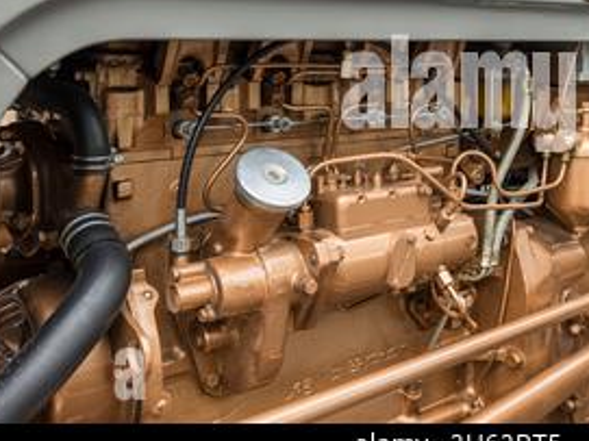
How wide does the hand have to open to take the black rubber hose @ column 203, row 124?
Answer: 0.01 metres
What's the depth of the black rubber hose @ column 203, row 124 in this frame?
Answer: 1.56 metres
